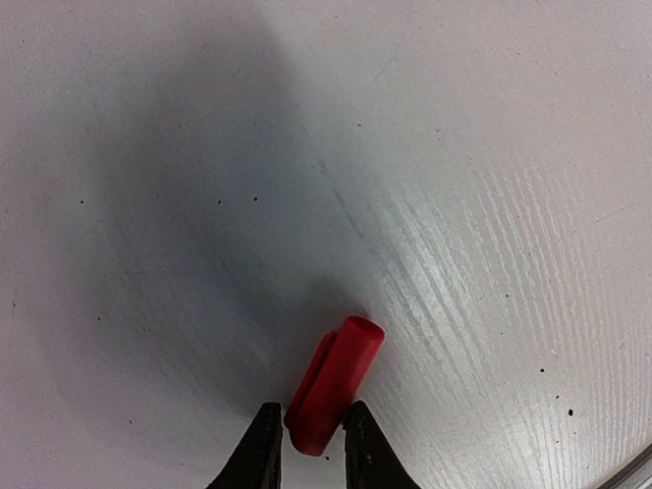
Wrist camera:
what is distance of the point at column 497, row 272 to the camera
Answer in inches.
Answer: 3 in
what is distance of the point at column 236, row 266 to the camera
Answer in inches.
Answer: 4 in
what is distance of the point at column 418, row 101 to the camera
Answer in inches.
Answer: 3 in
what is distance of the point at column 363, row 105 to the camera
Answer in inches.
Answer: 3 in
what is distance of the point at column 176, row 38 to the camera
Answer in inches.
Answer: 3 in
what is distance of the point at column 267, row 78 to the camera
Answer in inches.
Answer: 3 in
